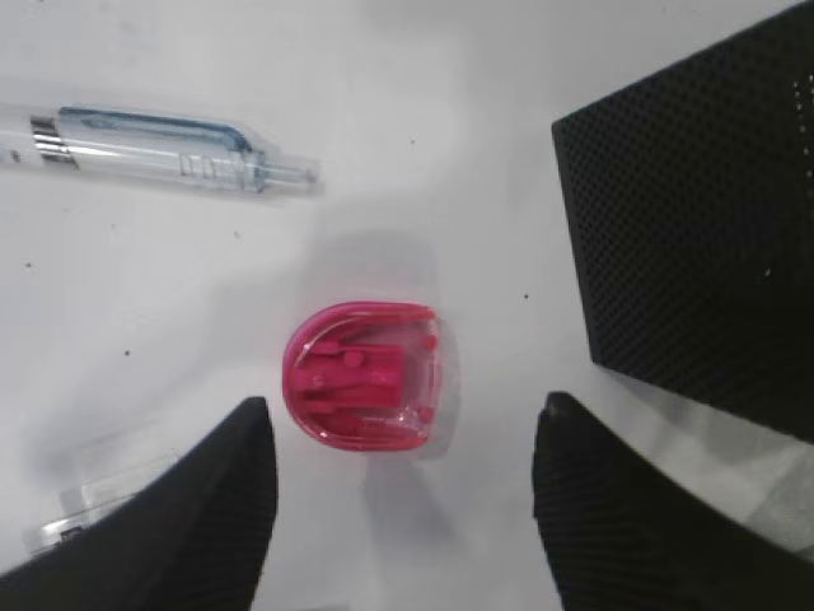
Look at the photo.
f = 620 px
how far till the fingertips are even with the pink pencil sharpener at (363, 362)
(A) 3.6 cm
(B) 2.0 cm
(A)
